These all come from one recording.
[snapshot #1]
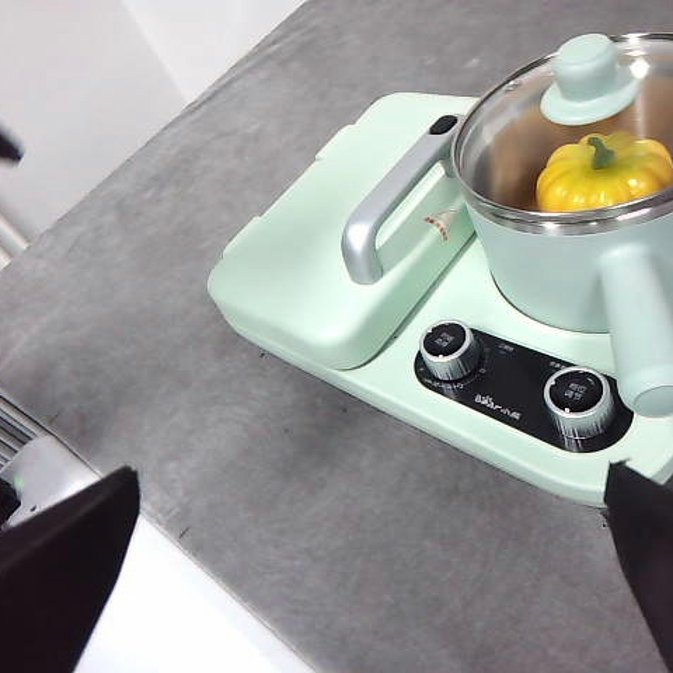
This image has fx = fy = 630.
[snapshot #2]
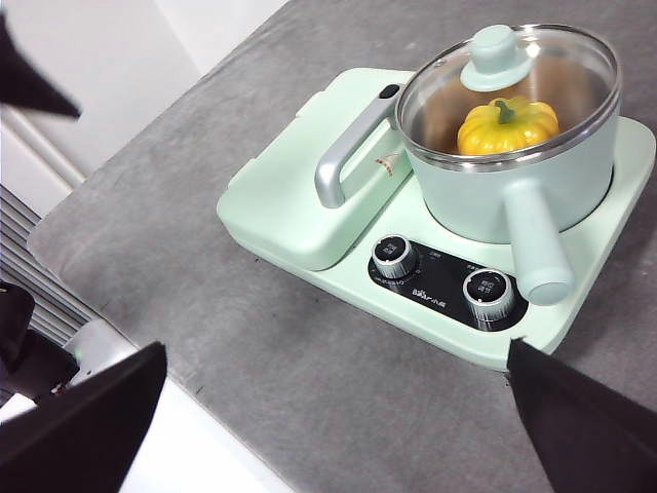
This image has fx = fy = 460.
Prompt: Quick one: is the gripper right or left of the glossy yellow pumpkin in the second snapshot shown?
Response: Left

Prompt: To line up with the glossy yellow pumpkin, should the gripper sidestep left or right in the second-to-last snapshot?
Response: Right

